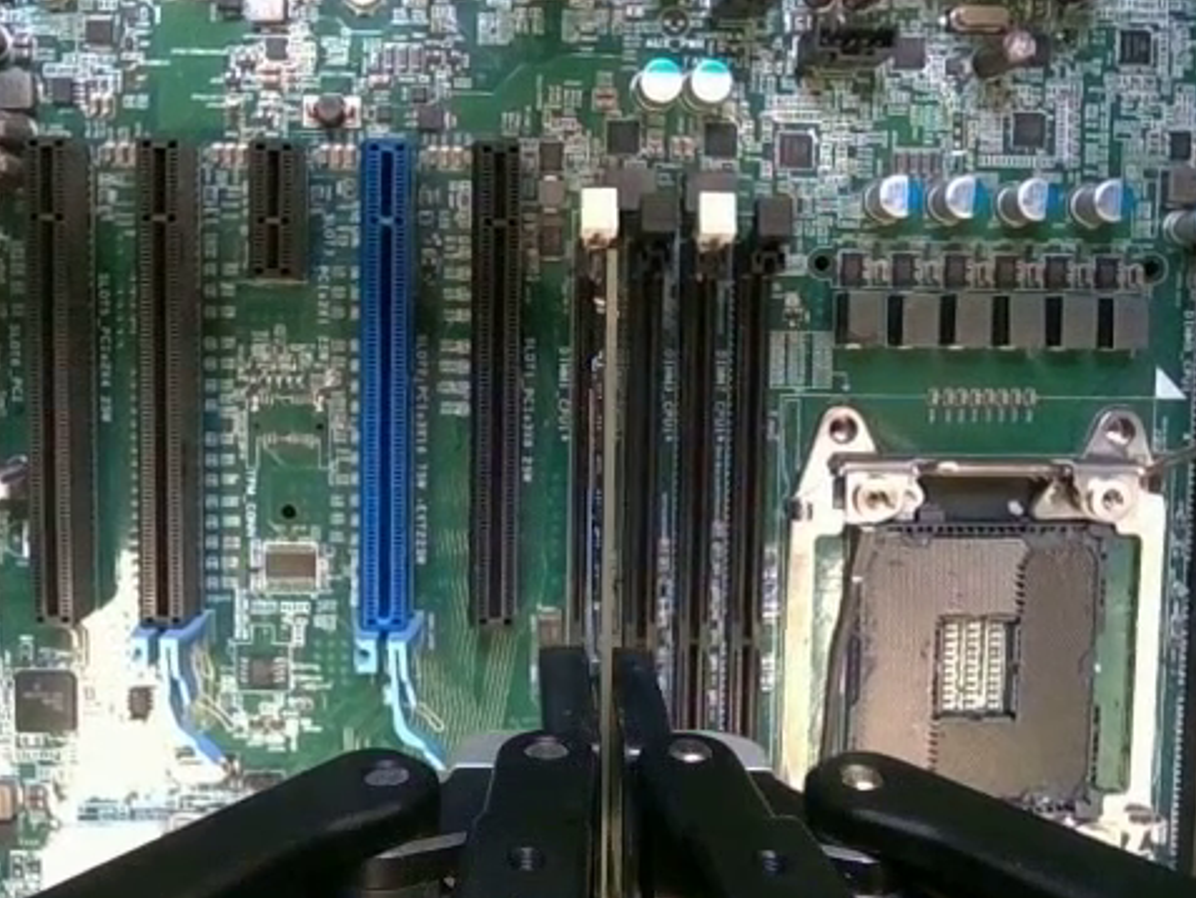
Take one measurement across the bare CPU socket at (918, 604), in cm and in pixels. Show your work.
True size ~ 7.6 cm
Endpoints: (786, 600), (1159, 614)
Size in pixels = sqrt((1159 - 786)**2 + (614 - 600)**2) = 373 px
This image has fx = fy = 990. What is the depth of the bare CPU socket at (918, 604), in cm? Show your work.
Distance = focal length * true size / size in pixels = 990 * 7.6 / 373 = 20.2 cm
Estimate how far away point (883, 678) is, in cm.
19.3
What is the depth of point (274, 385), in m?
0.19
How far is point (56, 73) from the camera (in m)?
0.18
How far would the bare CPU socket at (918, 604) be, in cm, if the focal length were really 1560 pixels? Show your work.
Distance = focal length * true size / size in pixels = 1560 * 7.6 / 373 = 31.8 cm
